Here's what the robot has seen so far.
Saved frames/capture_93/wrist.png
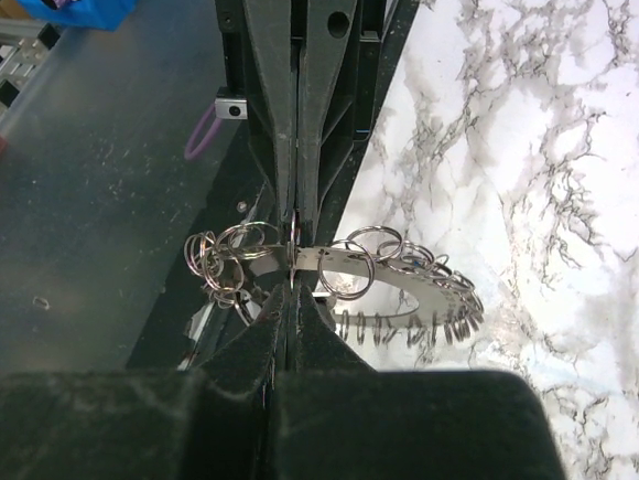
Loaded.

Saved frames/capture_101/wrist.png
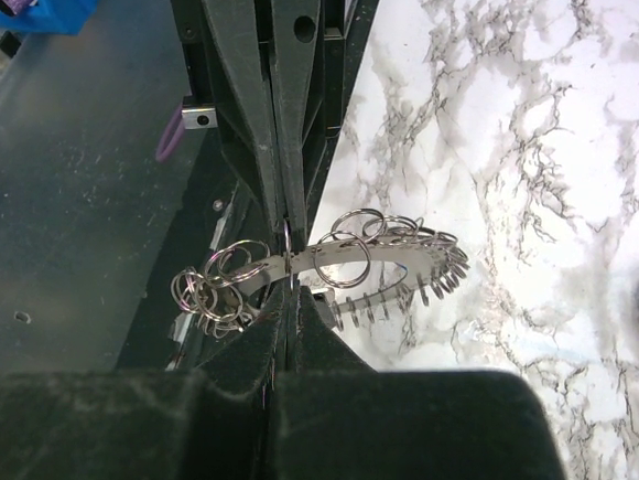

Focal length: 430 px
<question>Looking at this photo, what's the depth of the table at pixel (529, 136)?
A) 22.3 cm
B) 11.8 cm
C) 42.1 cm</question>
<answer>C</answer>
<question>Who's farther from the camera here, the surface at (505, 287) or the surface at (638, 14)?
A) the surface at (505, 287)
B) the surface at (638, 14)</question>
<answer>B</answer>
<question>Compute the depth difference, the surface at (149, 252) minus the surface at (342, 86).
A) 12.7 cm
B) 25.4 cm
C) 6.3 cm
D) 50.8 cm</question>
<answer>B</answer>
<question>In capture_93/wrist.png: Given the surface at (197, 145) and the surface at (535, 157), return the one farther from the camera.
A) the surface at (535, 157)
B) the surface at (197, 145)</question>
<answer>B</answer>
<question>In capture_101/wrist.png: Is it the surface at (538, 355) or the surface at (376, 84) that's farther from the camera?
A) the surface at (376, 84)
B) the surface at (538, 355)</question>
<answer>A</answer>
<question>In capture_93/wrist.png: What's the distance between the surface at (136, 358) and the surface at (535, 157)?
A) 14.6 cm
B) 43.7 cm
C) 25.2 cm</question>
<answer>B</answer>
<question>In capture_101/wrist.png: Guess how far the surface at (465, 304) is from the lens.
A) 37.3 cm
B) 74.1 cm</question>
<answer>A</answer>
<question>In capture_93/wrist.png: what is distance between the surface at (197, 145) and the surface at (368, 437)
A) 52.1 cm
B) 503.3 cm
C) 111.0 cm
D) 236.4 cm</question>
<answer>A</answer>
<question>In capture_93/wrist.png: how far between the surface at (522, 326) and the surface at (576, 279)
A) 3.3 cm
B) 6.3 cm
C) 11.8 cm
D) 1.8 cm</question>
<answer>B</answer>
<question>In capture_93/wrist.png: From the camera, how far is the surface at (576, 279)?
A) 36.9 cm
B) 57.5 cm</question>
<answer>A</answer>
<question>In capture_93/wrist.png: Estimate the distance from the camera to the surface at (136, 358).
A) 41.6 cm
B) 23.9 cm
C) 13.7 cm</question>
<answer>A</answer>
